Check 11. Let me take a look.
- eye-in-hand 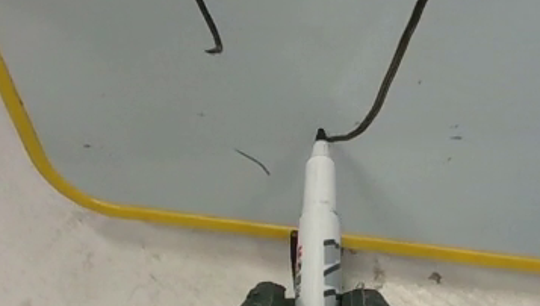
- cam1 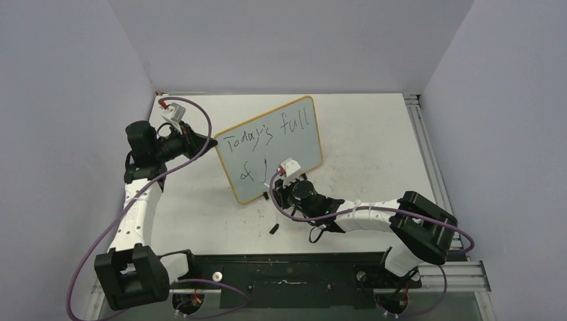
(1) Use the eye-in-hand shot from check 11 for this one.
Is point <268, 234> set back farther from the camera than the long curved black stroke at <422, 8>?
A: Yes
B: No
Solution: A
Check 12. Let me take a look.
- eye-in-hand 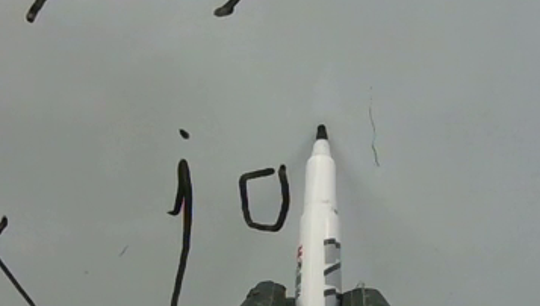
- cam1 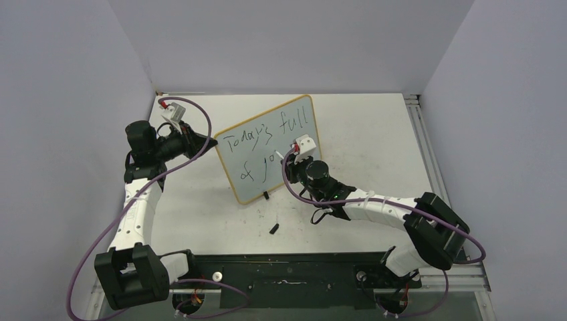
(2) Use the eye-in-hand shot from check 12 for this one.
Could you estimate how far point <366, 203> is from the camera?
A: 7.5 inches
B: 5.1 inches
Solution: A
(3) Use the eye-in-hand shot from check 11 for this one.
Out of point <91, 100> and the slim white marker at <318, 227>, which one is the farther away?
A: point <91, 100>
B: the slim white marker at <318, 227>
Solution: A
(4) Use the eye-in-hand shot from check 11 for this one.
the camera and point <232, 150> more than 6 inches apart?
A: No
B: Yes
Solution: B
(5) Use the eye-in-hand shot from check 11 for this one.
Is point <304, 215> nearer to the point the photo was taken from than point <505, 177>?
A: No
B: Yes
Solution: B
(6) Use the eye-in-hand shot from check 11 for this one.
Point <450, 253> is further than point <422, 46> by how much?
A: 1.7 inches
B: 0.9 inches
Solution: A
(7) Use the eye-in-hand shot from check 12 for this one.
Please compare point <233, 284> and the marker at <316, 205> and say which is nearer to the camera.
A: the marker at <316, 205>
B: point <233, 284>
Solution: A
